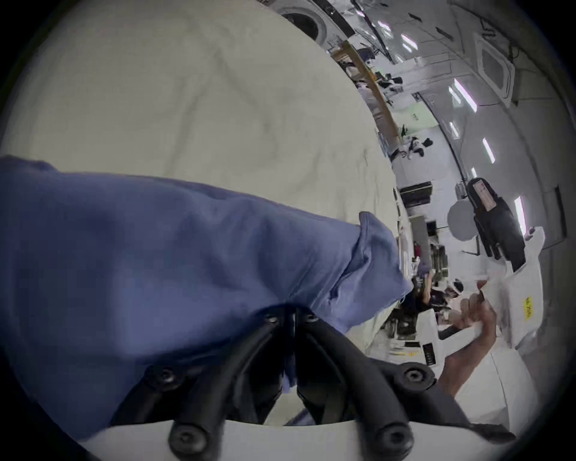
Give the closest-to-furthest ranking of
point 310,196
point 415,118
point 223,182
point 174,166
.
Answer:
point 174,166 < point 223,182 < point 310,196 < point 415,118

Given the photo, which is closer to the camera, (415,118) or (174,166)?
(174,166)

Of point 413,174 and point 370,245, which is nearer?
point 370,245

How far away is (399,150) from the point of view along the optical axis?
324.5 cm

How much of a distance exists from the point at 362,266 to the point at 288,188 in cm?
10.2

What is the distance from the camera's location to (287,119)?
0.520 ft

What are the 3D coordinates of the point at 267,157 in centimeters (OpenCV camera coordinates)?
(-1.7, -5.9, 12.9)

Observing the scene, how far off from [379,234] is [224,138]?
0.665 feet

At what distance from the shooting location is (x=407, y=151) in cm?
303.3

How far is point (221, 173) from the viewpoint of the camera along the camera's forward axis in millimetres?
96

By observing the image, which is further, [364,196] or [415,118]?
[415,118]

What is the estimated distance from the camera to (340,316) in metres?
0.14

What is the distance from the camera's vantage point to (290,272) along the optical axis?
10.2 cm

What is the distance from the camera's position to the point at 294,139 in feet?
0.53

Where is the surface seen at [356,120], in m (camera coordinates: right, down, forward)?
(0.203, -0.328, 0.412)

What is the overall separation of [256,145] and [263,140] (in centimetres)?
1.1

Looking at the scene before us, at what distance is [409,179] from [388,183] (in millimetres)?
4796

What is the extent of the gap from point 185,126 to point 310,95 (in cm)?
22.4

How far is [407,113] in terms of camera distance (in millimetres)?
3490

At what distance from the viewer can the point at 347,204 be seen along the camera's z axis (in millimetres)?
237

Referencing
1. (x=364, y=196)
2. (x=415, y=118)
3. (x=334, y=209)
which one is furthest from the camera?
(x=415, y=118)

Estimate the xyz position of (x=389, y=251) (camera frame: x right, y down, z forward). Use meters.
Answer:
(0.138, 0.028, 0.207)

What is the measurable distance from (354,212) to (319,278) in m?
0.17
